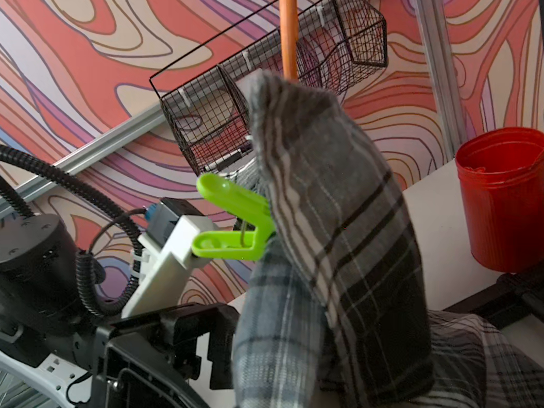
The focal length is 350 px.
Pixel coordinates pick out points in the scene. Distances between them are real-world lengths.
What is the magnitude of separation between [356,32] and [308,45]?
3.66 inches

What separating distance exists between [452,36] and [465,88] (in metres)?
0.101

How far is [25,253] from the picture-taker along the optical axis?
243mm

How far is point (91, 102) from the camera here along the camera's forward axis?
0.619 meters

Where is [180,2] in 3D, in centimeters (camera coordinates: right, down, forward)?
(-15.6, -31.9, 61.3)

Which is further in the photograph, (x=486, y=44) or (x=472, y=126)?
(x=472, y=126)

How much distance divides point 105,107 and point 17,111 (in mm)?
136

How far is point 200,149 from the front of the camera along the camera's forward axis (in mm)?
678

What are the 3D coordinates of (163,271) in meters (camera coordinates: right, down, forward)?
(-0.080, 0.047, 0.253)

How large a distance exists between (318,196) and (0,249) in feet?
0.886

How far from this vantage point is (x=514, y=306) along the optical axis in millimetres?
414

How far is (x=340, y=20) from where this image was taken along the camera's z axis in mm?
662

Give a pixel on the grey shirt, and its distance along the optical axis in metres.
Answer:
(337, 249), 0.087 metres

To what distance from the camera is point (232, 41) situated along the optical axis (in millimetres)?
650

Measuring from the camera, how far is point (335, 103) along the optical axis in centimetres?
9.2

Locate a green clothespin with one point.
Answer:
(239, 198)

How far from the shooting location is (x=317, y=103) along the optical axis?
0.291 feet

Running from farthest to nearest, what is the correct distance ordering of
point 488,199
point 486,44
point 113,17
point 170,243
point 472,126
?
point 472,126
point 486,44
point 113,17
point 488,199
point 170,243

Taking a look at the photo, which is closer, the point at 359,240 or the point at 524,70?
the point at 359,240
